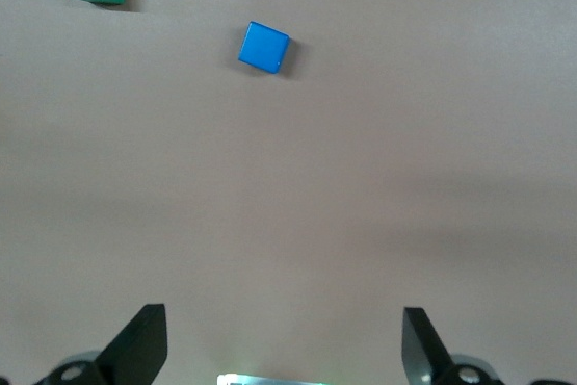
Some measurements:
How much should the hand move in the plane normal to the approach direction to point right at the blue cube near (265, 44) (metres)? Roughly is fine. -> 0.05 to the left, then 0.17 up
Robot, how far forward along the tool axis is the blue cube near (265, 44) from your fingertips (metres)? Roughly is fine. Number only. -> 0.35
